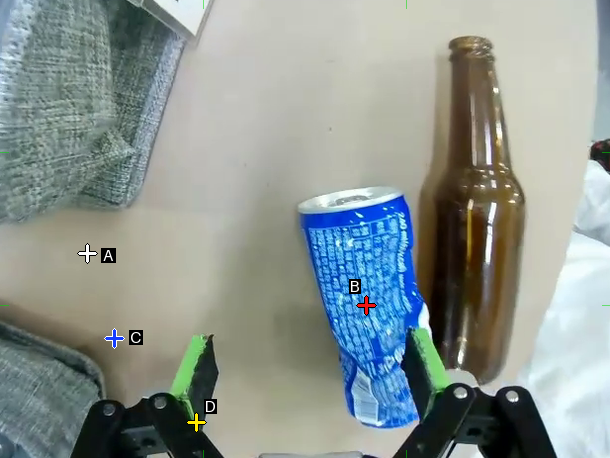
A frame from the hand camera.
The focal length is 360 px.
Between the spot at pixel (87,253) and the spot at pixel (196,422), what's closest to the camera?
spot at pixel (196,422)
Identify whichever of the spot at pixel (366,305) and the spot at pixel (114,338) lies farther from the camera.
spot at pixel (114,338)
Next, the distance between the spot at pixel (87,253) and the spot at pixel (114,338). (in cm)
5
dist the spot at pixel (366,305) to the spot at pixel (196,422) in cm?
9
